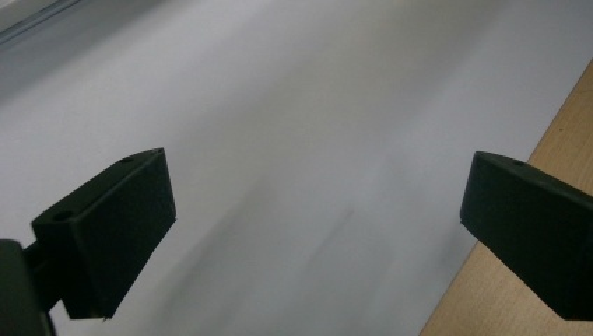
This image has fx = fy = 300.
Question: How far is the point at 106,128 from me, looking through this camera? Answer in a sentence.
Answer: The z-distance from the camera to the point at 106,128 is 0.145 meters.

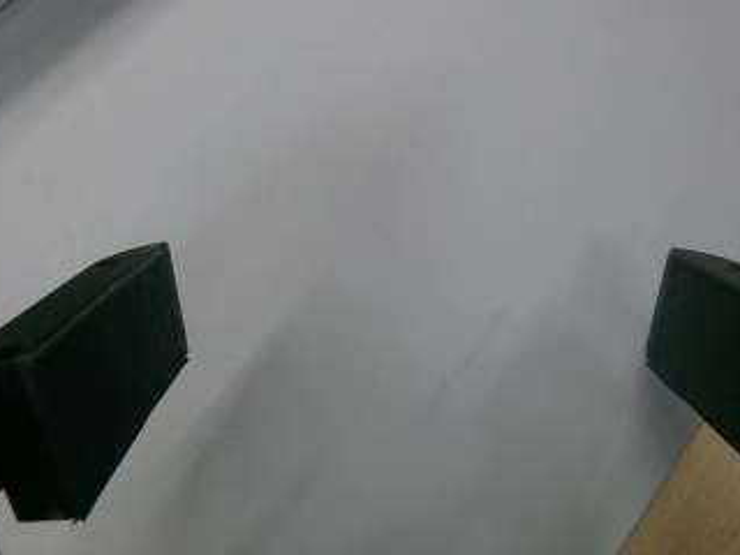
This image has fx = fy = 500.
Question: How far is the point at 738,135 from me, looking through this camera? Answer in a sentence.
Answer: The z-distance from the camera to the point at 738,135 is 0.124 meters.

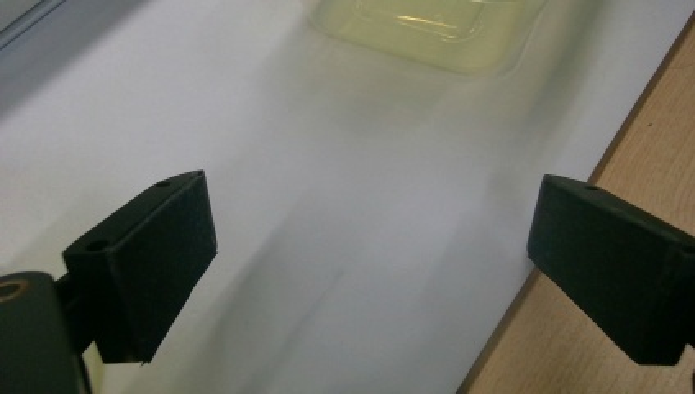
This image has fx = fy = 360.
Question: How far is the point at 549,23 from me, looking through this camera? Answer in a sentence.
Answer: The z-distance from the camera to the point at 549,23 is 0.144 meters.

